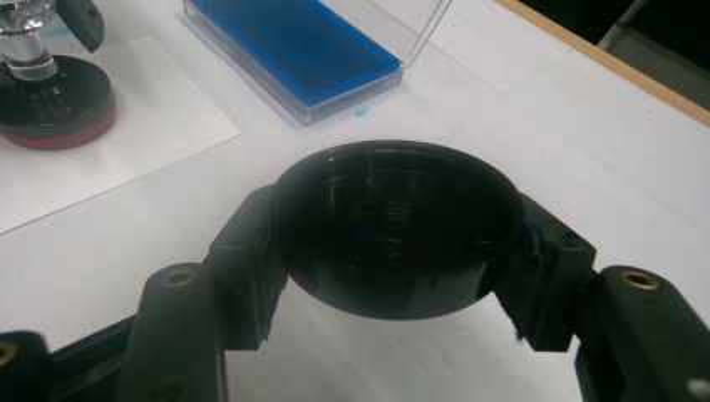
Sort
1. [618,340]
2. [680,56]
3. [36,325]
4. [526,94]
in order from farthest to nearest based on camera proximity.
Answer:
1. [680,56]
2. [526,94]
3. [36,325]
4. [618,340]

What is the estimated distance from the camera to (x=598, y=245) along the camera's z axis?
0.208m

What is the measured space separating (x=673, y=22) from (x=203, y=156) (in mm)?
1654

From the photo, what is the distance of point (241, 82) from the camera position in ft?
0.747

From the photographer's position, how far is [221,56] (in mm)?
239

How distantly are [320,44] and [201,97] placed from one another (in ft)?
0.285

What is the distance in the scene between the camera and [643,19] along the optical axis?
126.0 cm

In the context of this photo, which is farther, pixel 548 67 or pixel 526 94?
pixel 548 67

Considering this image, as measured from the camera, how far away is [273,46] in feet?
0.765

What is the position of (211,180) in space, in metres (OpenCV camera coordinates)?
(-0.070, -0.010, 0.179)

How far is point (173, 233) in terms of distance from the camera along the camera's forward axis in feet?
0.517

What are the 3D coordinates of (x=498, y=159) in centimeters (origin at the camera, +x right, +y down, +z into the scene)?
(9.3, -2.6, 23.4)

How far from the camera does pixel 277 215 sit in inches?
3.30

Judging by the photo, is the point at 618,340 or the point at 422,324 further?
the point at 422,324

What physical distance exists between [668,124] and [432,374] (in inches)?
12.56

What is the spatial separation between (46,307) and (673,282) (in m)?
0.299

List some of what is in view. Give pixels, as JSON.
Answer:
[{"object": "black round cap", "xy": [394, 243]}]

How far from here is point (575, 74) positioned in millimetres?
331
